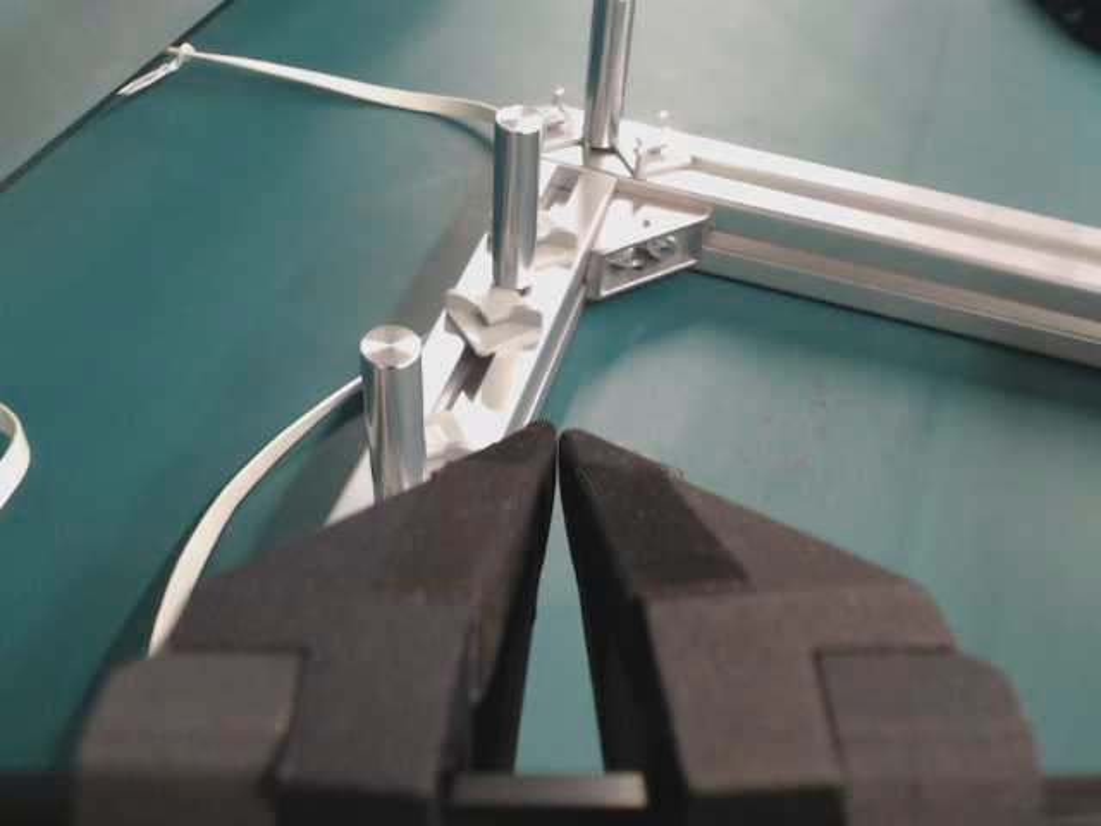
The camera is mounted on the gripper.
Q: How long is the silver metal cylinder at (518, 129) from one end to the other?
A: It measures roughly 49 millimeters.
